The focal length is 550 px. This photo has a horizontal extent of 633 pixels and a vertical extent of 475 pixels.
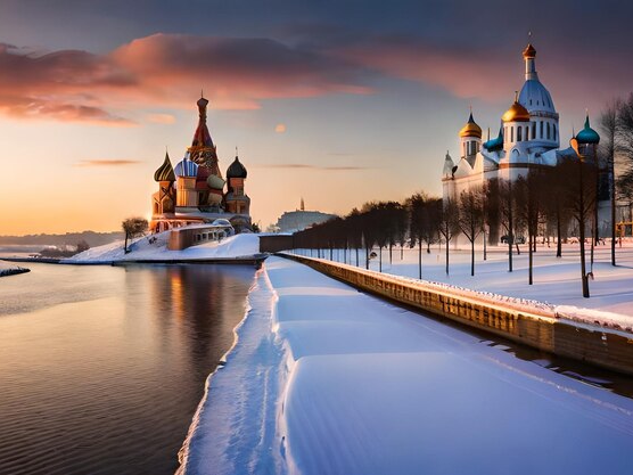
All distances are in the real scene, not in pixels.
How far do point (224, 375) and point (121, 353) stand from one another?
612 centimetres

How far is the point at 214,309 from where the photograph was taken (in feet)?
110

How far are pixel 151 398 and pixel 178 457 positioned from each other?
4359 millimetres

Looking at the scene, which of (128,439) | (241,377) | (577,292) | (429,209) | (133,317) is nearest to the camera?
(128,439)

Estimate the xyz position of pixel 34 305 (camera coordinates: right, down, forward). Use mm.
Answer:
(-18577, 4507, 36516)

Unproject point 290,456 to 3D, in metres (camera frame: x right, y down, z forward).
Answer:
(-0.42, 3.56, 9.01)

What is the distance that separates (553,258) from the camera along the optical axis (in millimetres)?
40427

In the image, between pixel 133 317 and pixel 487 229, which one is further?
pixel 487 229

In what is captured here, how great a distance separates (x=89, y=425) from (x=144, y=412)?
1291mm

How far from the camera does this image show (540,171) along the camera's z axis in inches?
2323

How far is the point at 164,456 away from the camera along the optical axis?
33.7 ft

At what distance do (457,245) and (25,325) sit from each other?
186 feet

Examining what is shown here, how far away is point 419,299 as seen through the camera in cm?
3046

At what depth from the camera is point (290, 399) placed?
11.9 m

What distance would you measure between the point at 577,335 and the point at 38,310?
100ft

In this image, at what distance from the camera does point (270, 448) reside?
393 inches

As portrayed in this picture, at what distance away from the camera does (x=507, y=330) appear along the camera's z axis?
20.4 m

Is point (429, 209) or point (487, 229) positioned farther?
point (487, 229)

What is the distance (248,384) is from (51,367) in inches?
298

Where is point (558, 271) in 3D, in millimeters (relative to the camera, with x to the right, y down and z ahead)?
(13937, 1969, 31770)

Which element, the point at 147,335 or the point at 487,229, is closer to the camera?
the point at 147,335

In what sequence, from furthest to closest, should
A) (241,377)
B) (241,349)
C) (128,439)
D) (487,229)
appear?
1. (487,229)
2. (241,349)
3. (241,377)
4. (128,439)

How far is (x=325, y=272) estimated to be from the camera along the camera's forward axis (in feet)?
192
